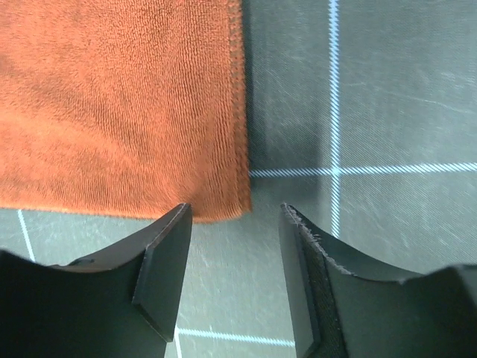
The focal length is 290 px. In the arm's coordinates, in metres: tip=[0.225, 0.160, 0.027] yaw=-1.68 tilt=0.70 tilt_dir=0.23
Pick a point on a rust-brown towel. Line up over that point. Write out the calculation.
Rust-brown towel: pixel (123, 93)
Going straight down, the gripper lands at: (237, 210)
Error right in the picture ≈ -0.061 m
Error up in the picture ≈ 0.060 m
Picture right, in the arm's axes = (cos(yaw), sin(yaw)) = (cos(-1.68), sin(-1.68)) = (-0.109, -0.994)
Picture up, in the arm's axes = (-sin(yaw), cos(yaw)) = (0.994, -0.109)
Move = error right × picture right + error up × picture up = -0.061 × (-0.109, -0.994) + 0.060 × (0.994, -0.109) = (0.066, 0.054) m
New position = tip + move = (0.225, 0.160) + (0.066, 0.054) = (0.291, 0.214) m
Distance to move = √(0.066² + 0.054²) = 0.085 m
Lined up to begin with (within 0.02 m)? 0.085 ≥ 0.02, so no
